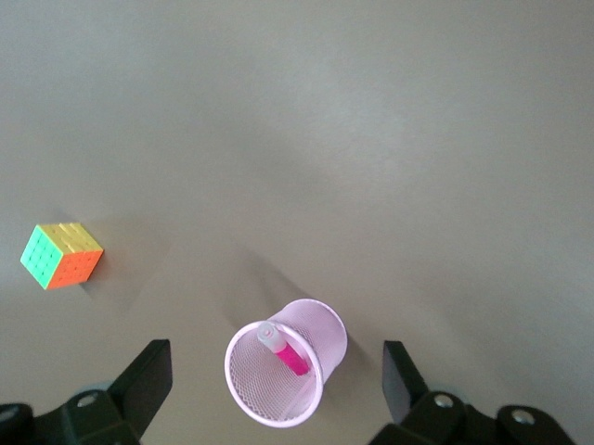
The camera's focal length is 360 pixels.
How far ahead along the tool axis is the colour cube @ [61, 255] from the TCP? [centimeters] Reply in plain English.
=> The along-axis distance from the fingertips to the colour cube @ [61, 255] works out to 27.2 cm.
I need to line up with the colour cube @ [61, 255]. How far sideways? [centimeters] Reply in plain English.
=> The left/right displacement of the colour cube @ [61, 255] relative to the tool tip is 28.0 cm to the left.
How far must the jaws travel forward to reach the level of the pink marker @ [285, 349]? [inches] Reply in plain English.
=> Only counting the approach direction, the pink marker @ [285, 349] is forward of the fingertip plane by 5.7 in.
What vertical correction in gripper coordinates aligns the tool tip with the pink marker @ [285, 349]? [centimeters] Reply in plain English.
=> The TCP, moving up or down in gripper coordinates to center on the pink marker @ [285, 349], needs to go 5.7 cm down.
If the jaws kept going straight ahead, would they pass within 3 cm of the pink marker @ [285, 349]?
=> No
